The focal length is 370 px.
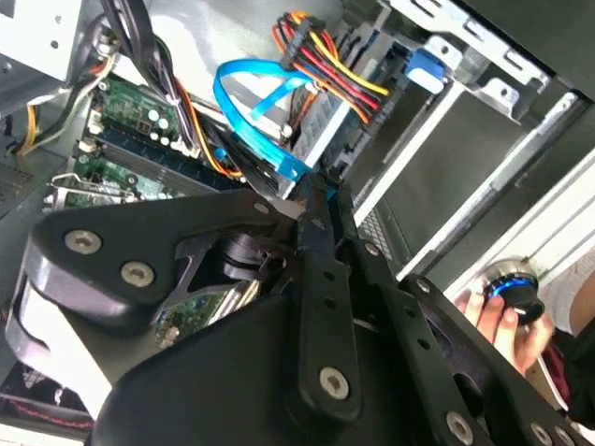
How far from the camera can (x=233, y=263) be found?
10.6 cm

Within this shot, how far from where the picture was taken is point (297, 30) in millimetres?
159

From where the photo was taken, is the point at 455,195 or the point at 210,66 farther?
the point at 210,66

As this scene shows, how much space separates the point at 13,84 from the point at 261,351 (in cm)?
19.9

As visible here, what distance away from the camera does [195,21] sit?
0.932 ft

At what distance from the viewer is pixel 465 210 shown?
7.45 inches

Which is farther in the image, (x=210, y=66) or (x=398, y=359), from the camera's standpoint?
(x=210, y=66)

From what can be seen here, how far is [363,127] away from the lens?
0.588 feet

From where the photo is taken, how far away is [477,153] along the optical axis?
224mm

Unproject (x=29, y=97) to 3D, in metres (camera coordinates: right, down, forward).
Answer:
(-0.143, -0.067, 0.195)

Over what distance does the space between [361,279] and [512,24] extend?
0.368 feet

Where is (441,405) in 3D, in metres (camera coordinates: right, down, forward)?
(0.027, 0.034, 0.069)

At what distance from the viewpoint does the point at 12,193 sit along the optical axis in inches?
10.84

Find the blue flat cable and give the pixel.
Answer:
(268, 100)

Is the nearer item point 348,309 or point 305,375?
point 305,375

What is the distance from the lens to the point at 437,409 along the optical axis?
6.7cm

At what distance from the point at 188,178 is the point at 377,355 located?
26.2 centimetres

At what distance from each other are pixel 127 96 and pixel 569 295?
0.726 meters
